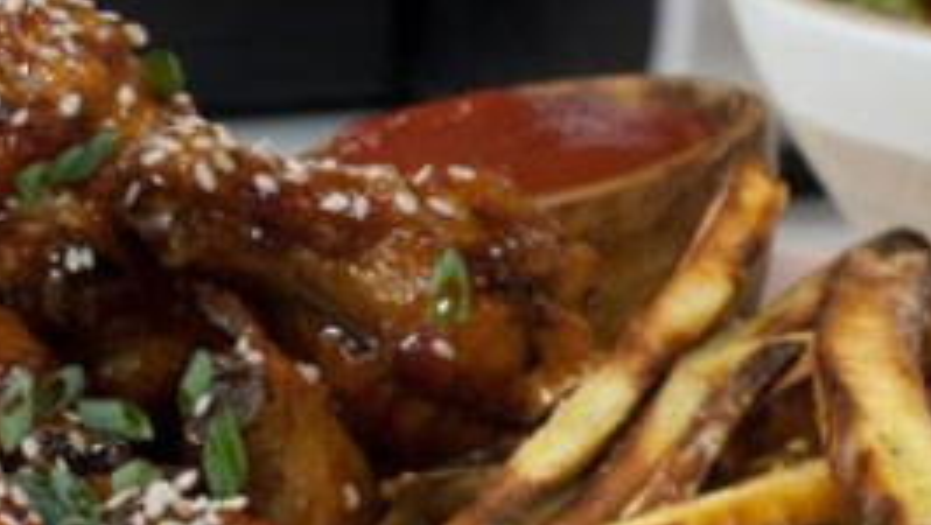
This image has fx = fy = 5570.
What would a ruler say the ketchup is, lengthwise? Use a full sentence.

The physical length of the ketchup comes to roughly 5.7 cm.

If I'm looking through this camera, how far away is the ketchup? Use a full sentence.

Along the camera's viewing axis, the ketchup is 81.0 cm out.

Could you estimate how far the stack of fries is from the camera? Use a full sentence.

In this image, the depth of the stack of fries is roughly 67.1 cm.

